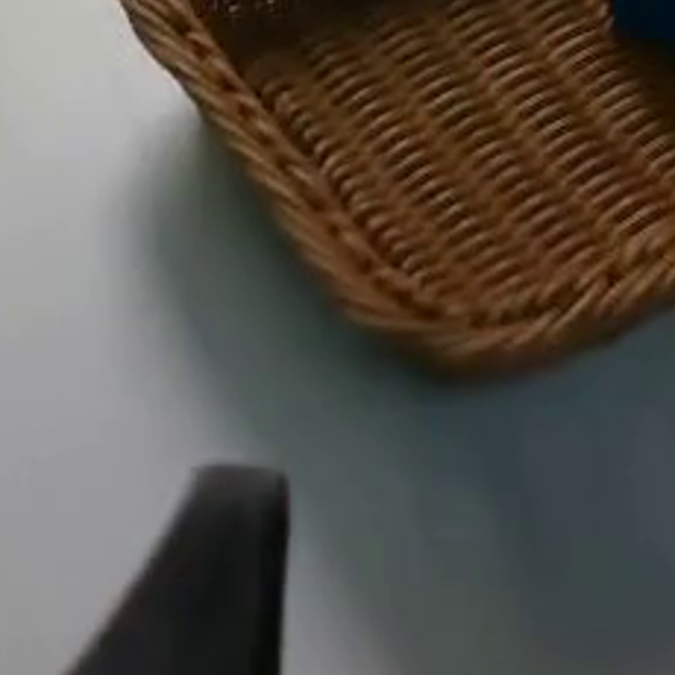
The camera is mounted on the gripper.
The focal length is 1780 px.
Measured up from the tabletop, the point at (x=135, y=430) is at 0 inches.
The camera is 17 inches above the tabletop.
